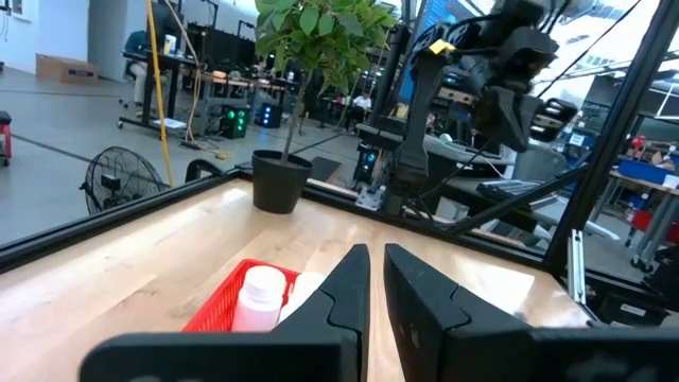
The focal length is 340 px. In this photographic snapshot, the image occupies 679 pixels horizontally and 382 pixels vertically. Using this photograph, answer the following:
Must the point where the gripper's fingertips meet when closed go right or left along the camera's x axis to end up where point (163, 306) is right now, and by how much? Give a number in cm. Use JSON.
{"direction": "left", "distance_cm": 19.2}

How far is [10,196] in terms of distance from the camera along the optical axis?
212.9 centimetres

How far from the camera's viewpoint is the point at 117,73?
4.985 meters

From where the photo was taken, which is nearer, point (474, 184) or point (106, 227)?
point (106, 227)

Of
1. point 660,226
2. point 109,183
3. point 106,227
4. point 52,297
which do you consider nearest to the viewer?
point 52,297

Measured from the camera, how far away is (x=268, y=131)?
5.009m

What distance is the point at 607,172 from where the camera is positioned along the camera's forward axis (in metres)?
0.670

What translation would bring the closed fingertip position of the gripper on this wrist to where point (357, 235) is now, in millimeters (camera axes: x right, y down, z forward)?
(18, 58, 555)

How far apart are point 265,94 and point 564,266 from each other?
4.792 metres

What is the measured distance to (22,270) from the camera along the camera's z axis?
345 millimetres

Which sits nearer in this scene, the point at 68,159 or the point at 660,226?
the point at 68,159

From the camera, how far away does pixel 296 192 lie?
0.670 metres

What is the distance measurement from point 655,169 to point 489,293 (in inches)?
153.53

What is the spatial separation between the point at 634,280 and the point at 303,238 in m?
0.725

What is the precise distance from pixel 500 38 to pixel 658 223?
13.274 feet

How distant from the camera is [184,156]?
337.0 cm

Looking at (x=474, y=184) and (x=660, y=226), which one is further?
(x=660, y=226)

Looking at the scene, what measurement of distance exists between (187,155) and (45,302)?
3.408 metres

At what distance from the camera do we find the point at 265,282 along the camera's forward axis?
303 millimetres

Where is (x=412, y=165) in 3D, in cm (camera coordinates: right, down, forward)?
(14.8, -6.4, 72.9)

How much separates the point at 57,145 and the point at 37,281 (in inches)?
137.22

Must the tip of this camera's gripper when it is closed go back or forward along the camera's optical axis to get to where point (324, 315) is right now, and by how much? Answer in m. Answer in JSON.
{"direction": "back", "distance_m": 0.046}

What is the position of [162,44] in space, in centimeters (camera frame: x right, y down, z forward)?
(-201.8, -169.8, 382.7)

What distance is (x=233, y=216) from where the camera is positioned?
23.67 inches

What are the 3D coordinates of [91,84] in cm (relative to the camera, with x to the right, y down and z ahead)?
(-368.0, -162.6, 498.9)

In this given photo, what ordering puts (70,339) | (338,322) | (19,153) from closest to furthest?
(338,322) → (70,339) → (19,153)

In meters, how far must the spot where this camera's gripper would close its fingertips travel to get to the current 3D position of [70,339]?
0.310
